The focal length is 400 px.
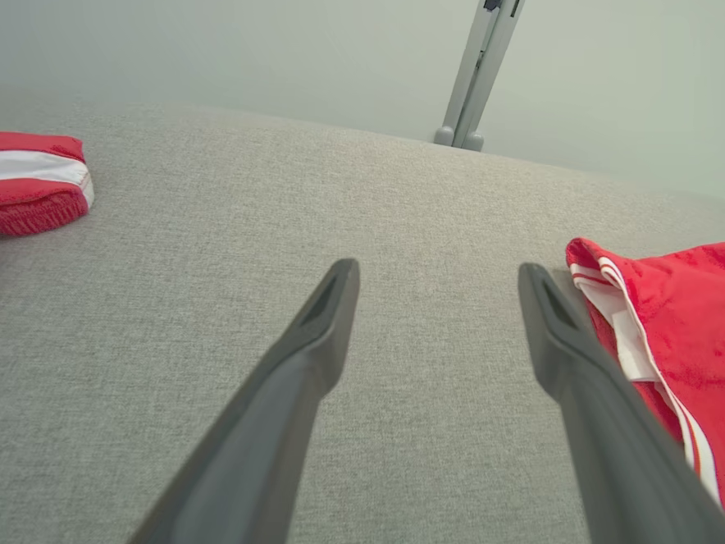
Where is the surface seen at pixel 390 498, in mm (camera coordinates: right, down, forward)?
(13, 104, 187)

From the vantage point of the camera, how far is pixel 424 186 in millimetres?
364

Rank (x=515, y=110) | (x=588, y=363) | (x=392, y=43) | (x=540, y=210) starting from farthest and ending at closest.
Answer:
1. (x=515, y=110)
2. (x=392, y=43)
3. (x=540, y=210)
4. (x=588, y=363)

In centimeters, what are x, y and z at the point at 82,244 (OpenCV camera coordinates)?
(-16.4, -1.7, 25.8)

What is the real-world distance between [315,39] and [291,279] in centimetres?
60.6

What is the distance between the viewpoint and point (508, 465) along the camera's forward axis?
0.201 metres

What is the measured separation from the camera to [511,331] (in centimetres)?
25.5

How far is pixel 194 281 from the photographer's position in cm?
24.9

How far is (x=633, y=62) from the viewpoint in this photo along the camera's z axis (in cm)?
71.0

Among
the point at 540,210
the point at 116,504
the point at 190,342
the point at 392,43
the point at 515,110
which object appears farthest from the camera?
the point at 515,110

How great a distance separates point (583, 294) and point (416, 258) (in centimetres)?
13.2

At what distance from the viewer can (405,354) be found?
23.4cm

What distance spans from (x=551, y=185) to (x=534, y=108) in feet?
1.517

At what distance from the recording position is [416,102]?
782 mm

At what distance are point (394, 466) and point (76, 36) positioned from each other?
85.1 cm

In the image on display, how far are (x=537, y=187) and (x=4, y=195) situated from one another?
428 millimetres

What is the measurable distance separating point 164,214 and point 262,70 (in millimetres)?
561

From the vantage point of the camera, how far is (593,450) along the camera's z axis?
6.3 cm

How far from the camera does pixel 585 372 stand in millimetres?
70

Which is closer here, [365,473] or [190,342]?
[365,473]

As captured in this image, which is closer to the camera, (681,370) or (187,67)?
(681,370)

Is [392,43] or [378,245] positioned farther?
[392,43]

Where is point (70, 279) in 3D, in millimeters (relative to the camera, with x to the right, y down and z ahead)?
(-158, 4, 240)
